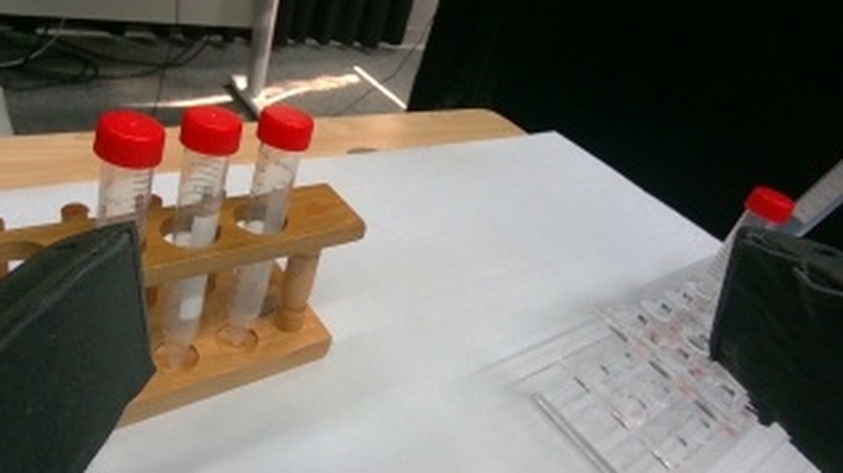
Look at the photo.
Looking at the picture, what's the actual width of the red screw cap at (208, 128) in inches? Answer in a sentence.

The estimated width of the red screw cap at (208, 128) is 0.8 inches.

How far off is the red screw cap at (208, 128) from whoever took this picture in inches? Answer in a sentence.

The range from the camera to the red screw cap at (208, 128) is 7.7 inches.

